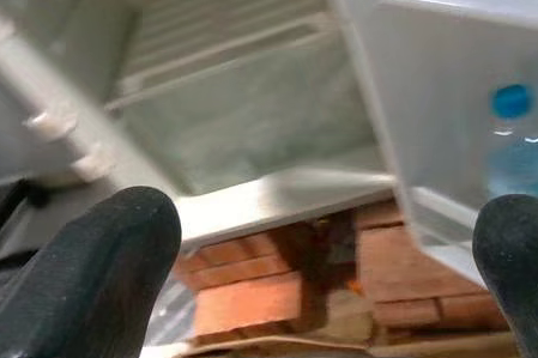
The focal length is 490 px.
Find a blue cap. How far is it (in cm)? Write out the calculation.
Position in the image: (513, 101)
Endpoints: (493, 101), (532, 101)
Size in pixels = 532 - 493 = 39 px
Real size ≈ 3.0 cm
Distance from the camera = focal length × real size / size in pixels = 490 × 3.0 / 39 = 37.7 cm
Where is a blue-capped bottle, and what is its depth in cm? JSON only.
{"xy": [529, 159], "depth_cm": 39.9}
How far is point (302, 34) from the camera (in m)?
0.58
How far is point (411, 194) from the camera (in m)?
0.48
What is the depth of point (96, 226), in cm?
7.7
